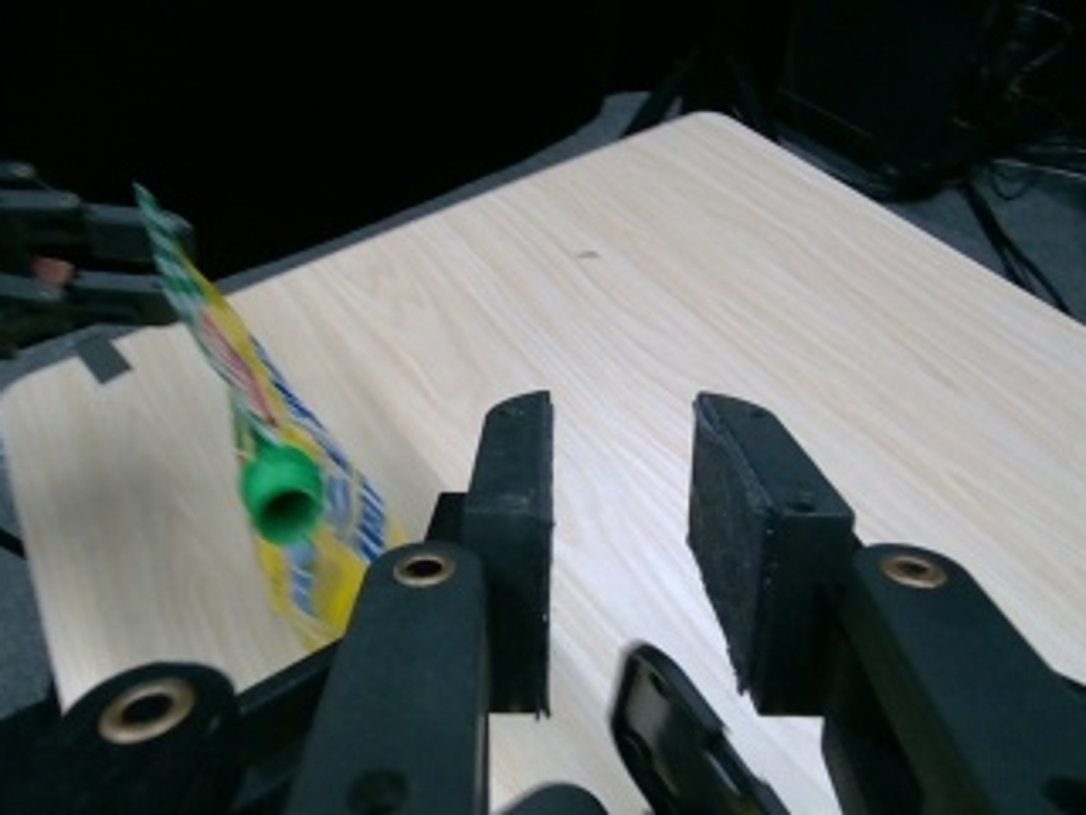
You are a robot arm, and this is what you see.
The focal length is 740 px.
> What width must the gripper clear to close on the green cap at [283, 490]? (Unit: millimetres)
Roughly 18 millimetres
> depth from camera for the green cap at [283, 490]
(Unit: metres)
Roughly 0.180 metres
